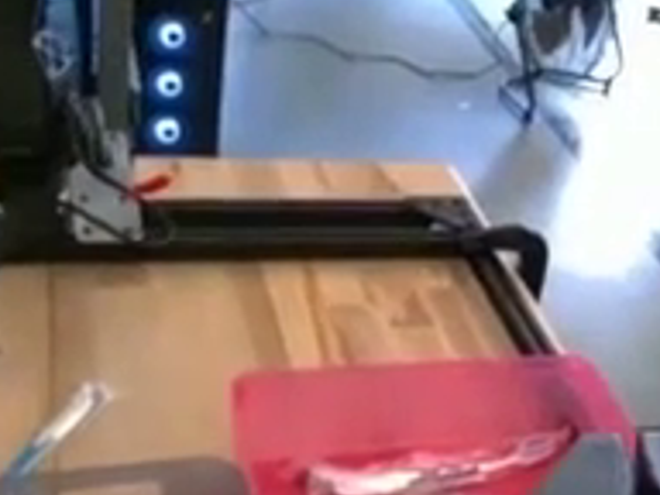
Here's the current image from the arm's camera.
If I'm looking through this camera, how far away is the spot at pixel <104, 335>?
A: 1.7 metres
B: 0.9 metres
B
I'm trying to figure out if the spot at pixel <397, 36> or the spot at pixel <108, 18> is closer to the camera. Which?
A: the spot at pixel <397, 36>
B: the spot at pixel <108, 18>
B
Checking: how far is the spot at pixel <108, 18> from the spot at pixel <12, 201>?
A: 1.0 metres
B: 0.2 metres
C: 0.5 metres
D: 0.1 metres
A
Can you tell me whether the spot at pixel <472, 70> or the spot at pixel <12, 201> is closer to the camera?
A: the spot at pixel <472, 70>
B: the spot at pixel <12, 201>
B
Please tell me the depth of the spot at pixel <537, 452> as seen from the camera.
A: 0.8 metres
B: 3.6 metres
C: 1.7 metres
A
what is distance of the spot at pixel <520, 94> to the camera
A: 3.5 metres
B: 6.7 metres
A
